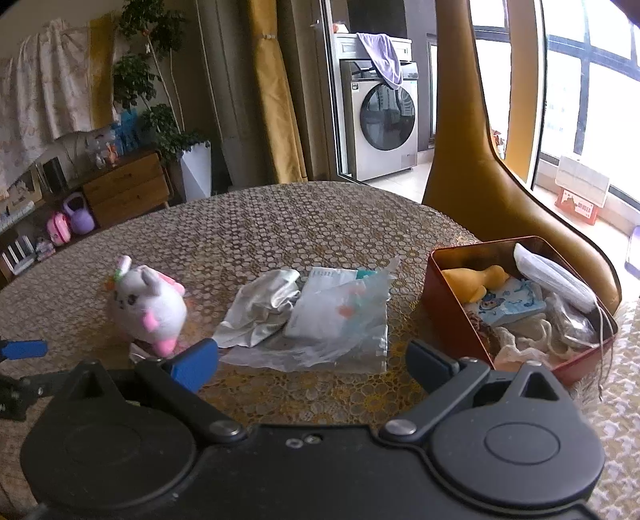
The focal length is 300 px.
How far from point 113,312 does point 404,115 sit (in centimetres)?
205.1

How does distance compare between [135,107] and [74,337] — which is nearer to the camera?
[74,337]

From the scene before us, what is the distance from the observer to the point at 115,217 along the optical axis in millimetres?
1486

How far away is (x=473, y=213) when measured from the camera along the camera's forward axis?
66.9cm

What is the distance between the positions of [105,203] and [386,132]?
1.83 metres

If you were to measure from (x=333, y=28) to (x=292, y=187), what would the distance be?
1231mm

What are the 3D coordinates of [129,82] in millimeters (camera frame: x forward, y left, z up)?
(1188, 1059, 1088)

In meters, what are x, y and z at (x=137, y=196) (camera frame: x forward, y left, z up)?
(1.510, 1.061, 0.458)

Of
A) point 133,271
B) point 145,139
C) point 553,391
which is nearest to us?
point 553,391

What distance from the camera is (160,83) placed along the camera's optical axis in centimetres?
135.3

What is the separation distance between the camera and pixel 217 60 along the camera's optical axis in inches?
51.52

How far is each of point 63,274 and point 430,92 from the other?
2429 millimetres

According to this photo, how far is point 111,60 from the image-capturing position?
1.12 m

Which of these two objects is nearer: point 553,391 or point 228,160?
point 553,391

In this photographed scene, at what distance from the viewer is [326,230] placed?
49.2 cm

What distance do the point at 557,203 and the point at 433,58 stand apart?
1.42 meters

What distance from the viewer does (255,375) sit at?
0.29m

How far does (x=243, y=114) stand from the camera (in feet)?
5.02

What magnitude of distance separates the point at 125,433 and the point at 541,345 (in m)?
0.30

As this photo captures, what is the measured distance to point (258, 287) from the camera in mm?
357

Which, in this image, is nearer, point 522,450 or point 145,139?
point 522,450

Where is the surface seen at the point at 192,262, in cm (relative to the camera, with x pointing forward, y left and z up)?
(46.4, 20.3, 1.9)

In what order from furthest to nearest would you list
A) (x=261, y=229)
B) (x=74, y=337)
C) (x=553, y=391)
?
(x=261, y=229)
(x=74, y=337)
(x=553, y=391)
